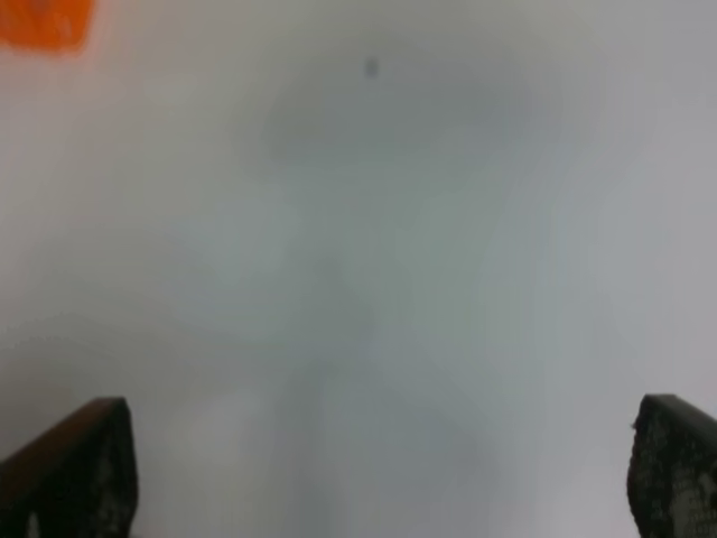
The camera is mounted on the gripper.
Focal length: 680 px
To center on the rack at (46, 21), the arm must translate left.
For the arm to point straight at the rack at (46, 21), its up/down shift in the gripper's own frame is 2.1 inches up.
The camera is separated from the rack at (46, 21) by 14.7 inches.
